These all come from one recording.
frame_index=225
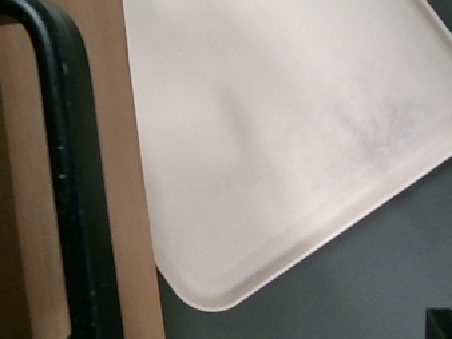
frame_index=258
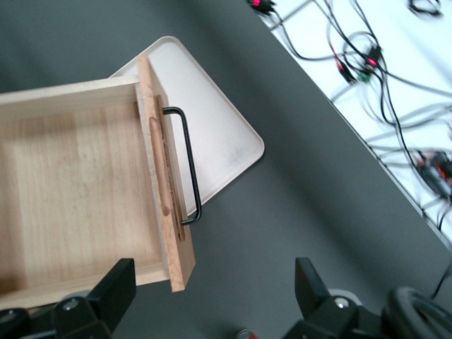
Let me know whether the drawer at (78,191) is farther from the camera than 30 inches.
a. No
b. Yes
a
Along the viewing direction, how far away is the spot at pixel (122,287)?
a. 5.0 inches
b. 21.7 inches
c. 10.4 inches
a
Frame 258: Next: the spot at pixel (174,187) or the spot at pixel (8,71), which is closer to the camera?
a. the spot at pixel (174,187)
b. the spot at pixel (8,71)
a
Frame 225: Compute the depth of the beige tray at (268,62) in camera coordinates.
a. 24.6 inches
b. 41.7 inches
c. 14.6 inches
c
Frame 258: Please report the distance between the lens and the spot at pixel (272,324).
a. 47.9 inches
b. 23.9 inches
b
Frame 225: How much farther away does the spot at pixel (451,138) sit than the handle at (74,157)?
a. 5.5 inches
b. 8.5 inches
b
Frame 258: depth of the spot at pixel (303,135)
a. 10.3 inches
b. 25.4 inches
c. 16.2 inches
b
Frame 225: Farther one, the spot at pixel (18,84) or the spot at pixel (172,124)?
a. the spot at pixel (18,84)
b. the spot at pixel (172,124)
b
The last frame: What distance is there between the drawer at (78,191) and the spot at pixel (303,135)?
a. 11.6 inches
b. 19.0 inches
b
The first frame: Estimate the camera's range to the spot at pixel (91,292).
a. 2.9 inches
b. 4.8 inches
b
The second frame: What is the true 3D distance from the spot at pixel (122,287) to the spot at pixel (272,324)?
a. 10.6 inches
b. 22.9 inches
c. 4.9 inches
b
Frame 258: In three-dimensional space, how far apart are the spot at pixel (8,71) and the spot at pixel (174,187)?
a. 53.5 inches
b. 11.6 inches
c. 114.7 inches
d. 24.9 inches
d
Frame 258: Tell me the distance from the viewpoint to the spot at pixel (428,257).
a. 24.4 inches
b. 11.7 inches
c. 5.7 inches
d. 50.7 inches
a
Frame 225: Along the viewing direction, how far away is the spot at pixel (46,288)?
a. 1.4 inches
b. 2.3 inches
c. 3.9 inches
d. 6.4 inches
d
